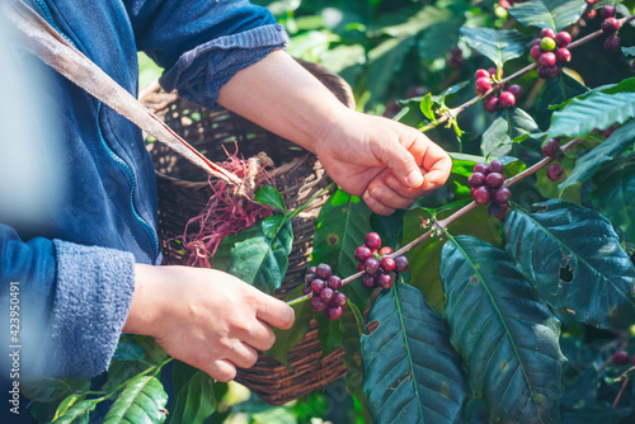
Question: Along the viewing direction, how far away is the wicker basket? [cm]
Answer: 98.1 centimeters

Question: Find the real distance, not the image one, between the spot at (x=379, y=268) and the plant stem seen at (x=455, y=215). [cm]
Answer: 9.5 centimeters

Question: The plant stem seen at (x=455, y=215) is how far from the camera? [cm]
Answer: 89.6 centimeters

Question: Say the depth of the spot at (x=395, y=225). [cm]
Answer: 97.7 centimeters

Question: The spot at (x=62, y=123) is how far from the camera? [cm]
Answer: 85.7 centimeters

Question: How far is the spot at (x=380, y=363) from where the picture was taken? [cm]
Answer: 84.2 centimeters

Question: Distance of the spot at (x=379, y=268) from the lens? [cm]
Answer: 89.4 centimeters

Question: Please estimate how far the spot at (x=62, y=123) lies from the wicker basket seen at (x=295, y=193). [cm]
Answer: 26.4 centimeters

